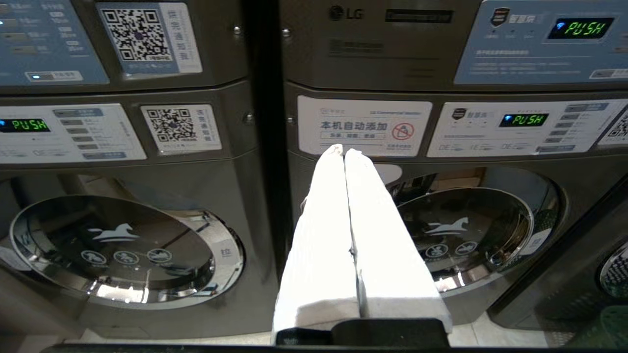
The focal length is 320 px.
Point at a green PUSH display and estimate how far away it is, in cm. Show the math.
Location: (523, 120)
Edges: (501, 120), (545, 119)
Span in pixels = sqrt((545 - 501)^2 + (120 - 119)^2) = 44 px
Real span: about 6.8 cm
Depth = focal length * real span / span in pixels = 320 * 6.8 / 44 = 49.5 cm
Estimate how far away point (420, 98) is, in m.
0.443
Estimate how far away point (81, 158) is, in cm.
49.6
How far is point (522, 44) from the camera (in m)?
0.388
